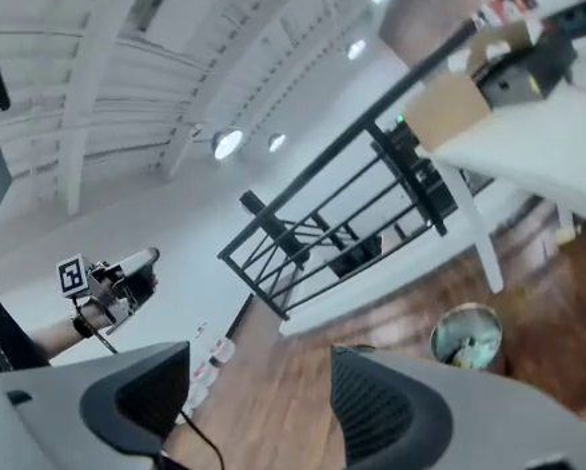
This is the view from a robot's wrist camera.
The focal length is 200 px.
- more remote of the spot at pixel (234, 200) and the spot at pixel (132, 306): The spot at pixel (234, 200).
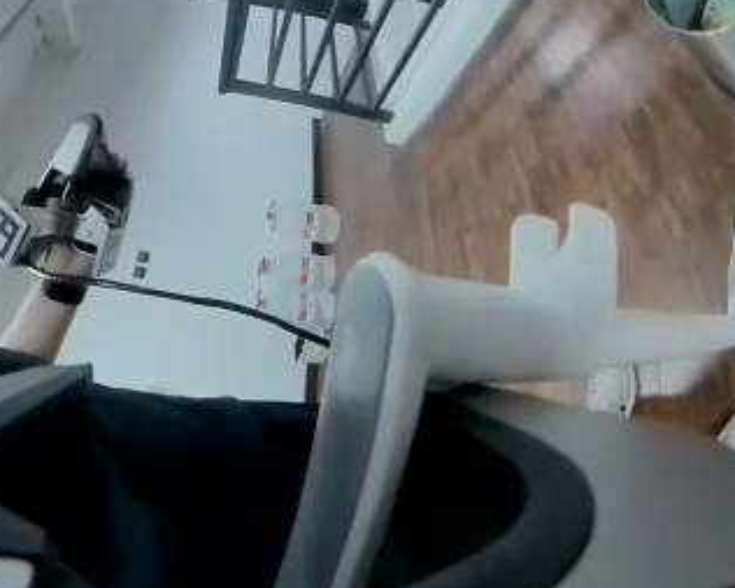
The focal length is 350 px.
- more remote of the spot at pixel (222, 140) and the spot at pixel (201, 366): The spot at pixel (222, 140).
